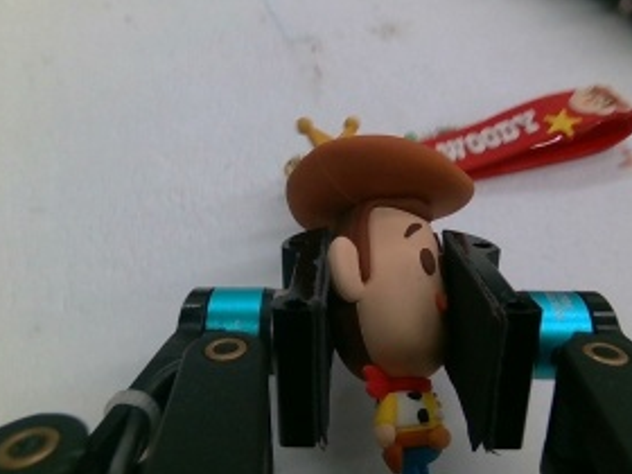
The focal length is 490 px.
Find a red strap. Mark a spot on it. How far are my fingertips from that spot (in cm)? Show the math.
Where the fingertips would meet: at (380, 279), depth ≈ 11.4 cm
Red strap: at (572, 123), depth ≈ 14.9 cm
Forward = object depth - fingertip depth = 14.9 - 11.4 = 3.5 cm
Right of the fingertips ≈ 6.2 cm
Down from the fingertips ≈ -4.5 cm
Distance = √(forward² + right² + down²) = √(3.5² + 6.2² + (-4.5)²) = 8.4 cm
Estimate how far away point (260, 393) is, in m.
0.061
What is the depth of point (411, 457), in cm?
8.0
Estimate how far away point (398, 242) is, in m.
0.093
